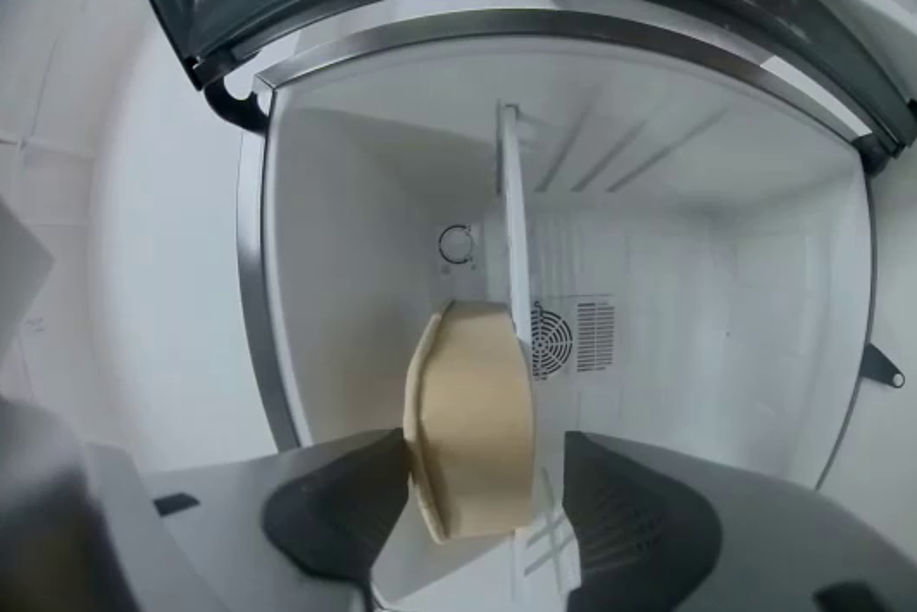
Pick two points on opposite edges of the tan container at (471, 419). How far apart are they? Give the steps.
Physical size: about 4.8 cm
Edges: (404, 422), (533, 422)
Size in pixels = 533 - 404 = 129 px
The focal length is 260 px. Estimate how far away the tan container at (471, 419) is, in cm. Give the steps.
Depth = focal length * physical size / size in pixels = 260 * 4.8 / 129 = 9.7 cm
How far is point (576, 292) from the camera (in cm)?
29.7
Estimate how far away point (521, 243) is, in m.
0.131
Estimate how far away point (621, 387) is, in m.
0.309
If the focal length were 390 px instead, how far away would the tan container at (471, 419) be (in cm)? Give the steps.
Depth = focal length * physical size / size in pixels = 390 * 4.8 / 129 = 14.5 cm
